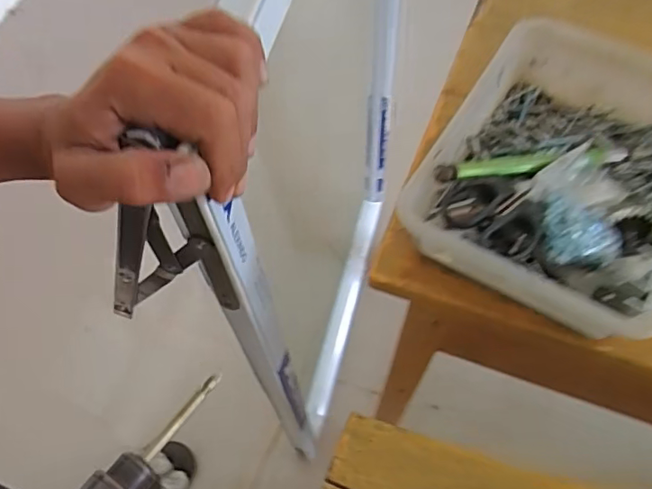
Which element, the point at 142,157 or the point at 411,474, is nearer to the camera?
the point at 142,157

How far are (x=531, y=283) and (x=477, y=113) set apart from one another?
14.4 cm

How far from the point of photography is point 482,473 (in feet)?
1.018

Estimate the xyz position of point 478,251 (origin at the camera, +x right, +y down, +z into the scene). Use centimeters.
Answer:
(9.1, 0.5, 34.0)

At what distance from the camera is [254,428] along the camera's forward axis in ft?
3.354

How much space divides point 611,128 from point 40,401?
57.25 inches

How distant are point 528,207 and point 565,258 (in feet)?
0.134

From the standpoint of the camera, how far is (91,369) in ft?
4.770

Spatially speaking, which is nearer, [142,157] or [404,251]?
[142,157]

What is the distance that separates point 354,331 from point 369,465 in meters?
0.842

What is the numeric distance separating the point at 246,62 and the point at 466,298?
0.713 feet

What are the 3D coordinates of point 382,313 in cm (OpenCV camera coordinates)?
(11.2, 14.6, 113.5)

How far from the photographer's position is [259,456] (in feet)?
3.255

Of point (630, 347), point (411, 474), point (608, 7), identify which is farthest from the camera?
point (608, 7)

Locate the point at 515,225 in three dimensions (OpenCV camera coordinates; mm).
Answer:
(124, -11, 376)

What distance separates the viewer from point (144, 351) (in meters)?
1.494

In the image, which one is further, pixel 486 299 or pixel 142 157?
pixel 486 299

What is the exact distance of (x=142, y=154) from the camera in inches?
9.26

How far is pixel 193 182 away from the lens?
23.9 centimetres

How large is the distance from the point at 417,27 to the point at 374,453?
170.3 centimetres

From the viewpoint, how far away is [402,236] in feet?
1.338

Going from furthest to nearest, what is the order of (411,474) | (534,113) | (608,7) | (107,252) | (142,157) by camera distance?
1. (107,252)
2. (608,7)
3. (534,113)
4. (411,474)
5. (142,157)

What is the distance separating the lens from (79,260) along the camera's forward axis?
4.909 ft
